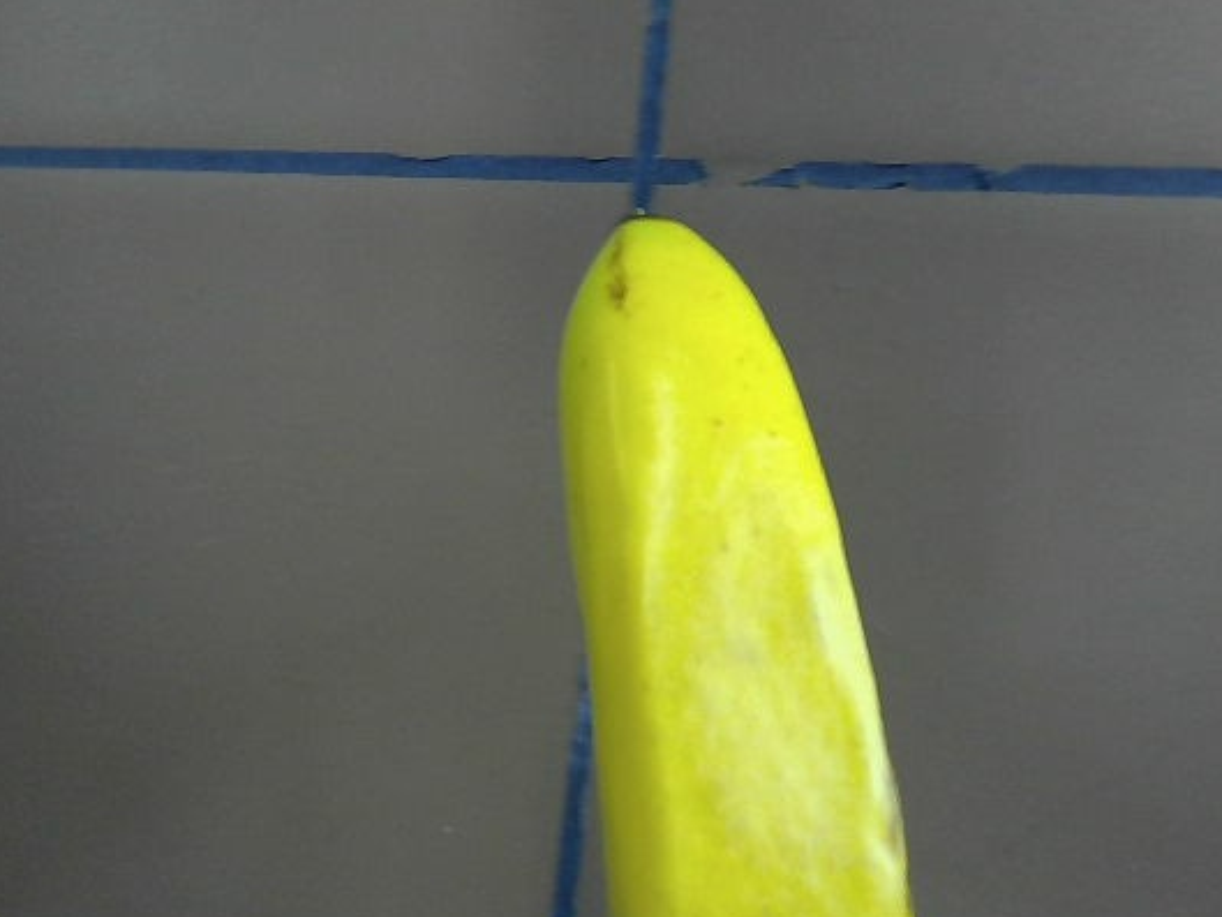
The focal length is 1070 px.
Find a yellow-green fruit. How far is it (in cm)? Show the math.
Pixel: (756, 865)
Endpoints: (590, 656), (861, 630)
Size in pixels = sqrt((861 - 590)^2 + (656 - 630)^2) = 272 px
Real size ≈ 3.6 cm
Depth = focal length * real size / size in pixels = 1070 * 3.6 / 272 = 14.2 cm
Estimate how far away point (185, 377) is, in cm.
47.8
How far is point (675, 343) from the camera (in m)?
0.148
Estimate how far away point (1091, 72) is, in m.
0.370
